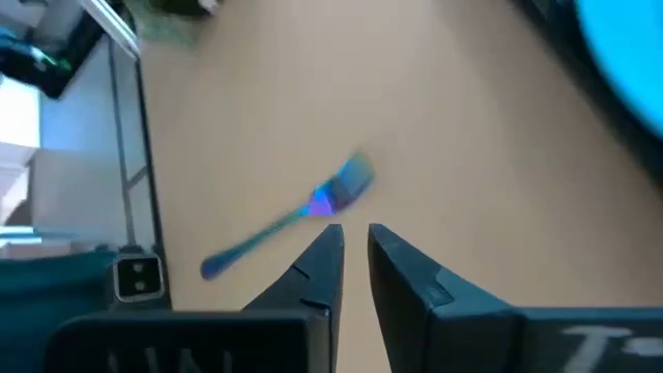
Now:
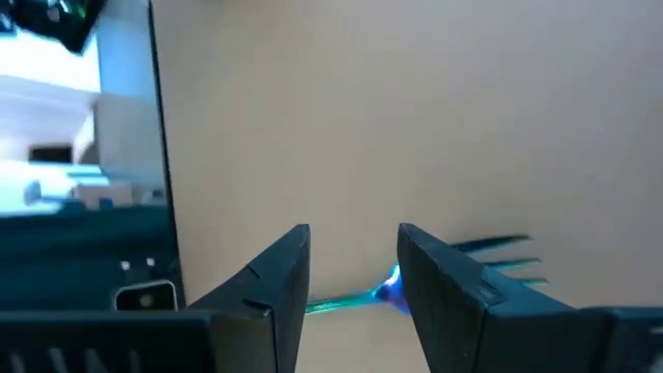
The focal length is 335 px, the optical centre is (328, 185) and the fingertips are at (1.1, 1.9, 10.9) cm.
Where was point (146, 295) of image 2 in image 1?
[137, 264]
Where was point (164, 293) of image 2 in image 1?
[151, 264]
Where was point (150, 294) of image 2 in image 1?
[140, 263]
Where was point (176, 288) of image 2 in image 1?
[161, 261]
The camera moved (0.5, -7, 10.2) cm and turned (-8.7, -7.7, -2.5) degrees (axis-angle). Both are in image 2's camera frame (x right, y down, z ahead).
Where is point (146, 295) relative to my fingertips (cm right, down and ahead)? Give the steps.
Same point in image 1: (137, 264)
Lens distortion: small
With the camera's turn undone = (137, 264) rotated by (8.7, 7.7, 2.5) degrees = (194, 202)
Disparity in y = 202 - 295 = -93 px
Pixels from centre = 202 - 185 = 17 px
Depth = (focal length * move down - pixels from centre * move ahead) / disparity = (335 * (-7) - 17 * 10.2) / (-93) = (-2345 - 173.4) / (-93) = -2518.4 / (-93) = 27.1 cm
Right of the camera: about -15.0 cm
Down from the camera: about 9.0 cm
From the fingertips = (right, down, depth) - fingertips = (-15.0, 9.0, 27.1) - (1.1, 1.9, 10.9) = (-16.1, 7.1, 16.2) cm
Between the fingers? no
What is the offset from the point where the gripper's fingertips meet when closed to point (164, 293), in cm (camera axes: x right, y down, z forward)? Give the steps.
Same point in image 1: (151, 264)
Lens distortion: small
With the camera's turn undone = (151, 264) rotated by (8.7, 7.7, 2.5) degrees = (206, 203)
Disparity in y = 203 - 293 = -90 px
Pixels from centre = 203 - 185 = 18 px
Depth = (focal length * move down - pixels from centre * move ahead) / disparity = (335 * (-7) - 18 * 10.2) / (-90) = (-2345 - 183.6) / (-90) = -2528.6 / (-90) = 28.1 cm
Right of the camera: about -13.9 cm
Down from the camera: about 9.2 cm
From the fingertips = (right, down, depth) - fingertips = (-13.9, 9.2, 28.1) - (1.1, 1.9, 10.9) = (-15.0, 7.3, 17.2) cm
Between the fingers? no
